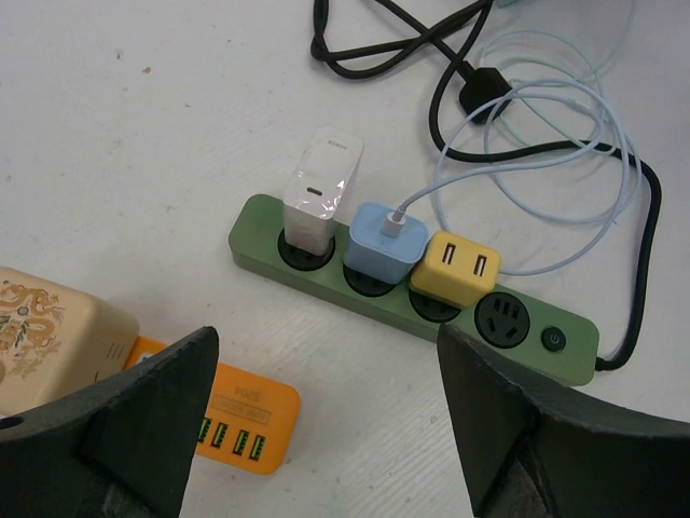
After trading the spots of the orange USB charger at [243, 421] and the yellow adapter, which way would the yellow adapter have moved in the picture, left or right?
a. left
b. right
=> a.
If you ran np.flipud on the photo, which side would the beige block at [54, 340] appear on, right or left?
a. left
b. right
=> a.
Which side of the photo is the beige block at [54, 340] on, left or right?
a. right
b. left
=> b.
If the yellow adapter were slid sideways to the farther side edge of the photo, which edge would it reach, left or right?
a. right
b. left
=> b.
